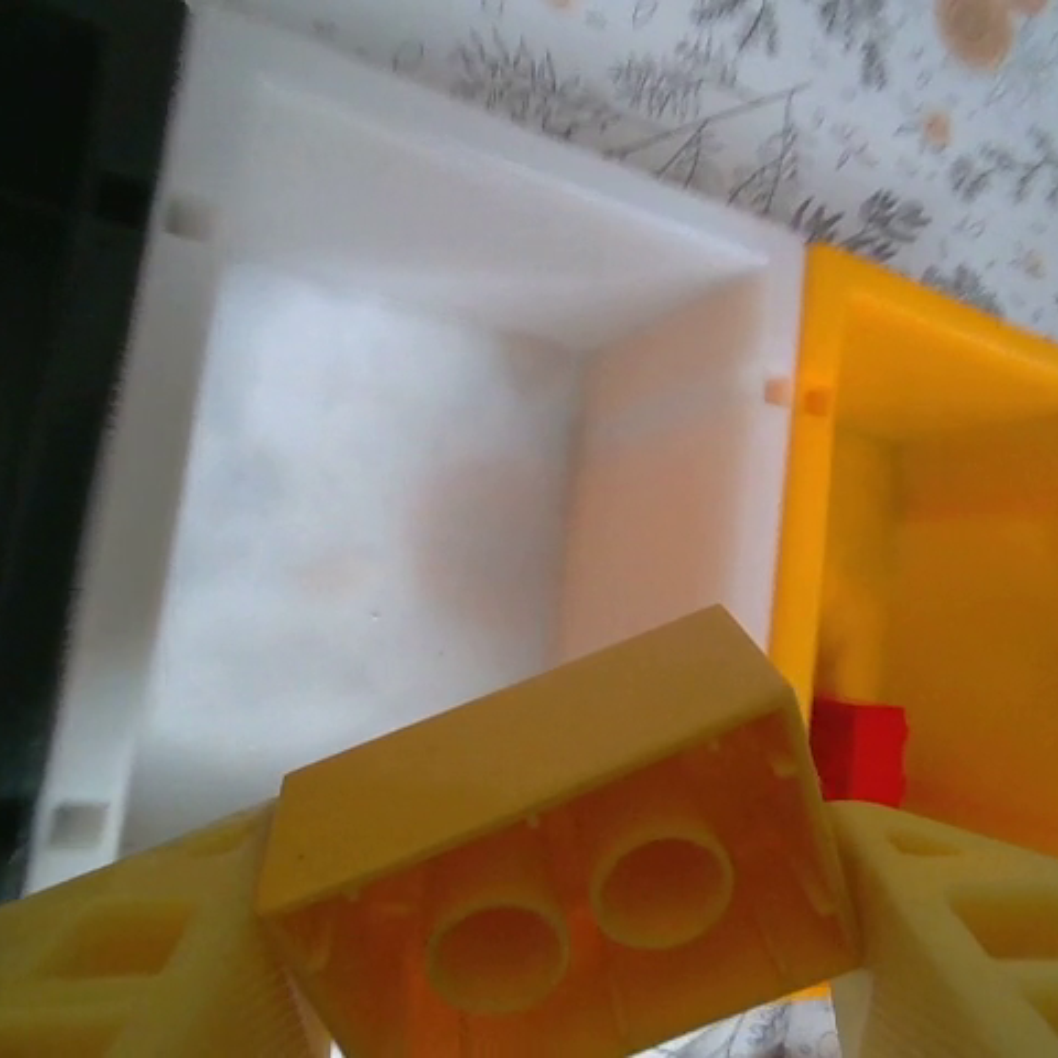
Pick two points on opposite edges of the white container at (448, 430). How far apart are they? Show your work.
True size ≈ 11.9 cm
Edge pixels: (110, 447), (773, 567)
Size in the image = √((773 - 110)² + (567 - 447)²) = 674 px
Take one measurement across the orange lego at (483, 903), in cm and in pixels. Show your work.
True size ≈ 4.8 cm
Edge pixels: (295, 978), (814, 774)
Size in the image = √((814 - 295)² + (978 - 774)²) = 558 px
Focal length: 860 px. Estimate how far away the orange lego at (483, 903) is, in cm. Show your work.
Distance from the camera = focal length × true size / size in the image = 860 × 4.8 / 558 = 7.4 cm
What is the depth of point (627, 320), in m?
0.208
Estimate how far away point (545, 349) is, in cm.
23.4
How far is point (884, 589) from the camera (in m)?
0.285
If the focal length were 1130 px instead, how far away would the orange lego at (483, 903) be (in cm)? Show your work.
Distance from the camera = focal length × true size / size in the image = 1130 × 4.8 / 558 = 9.7 cm
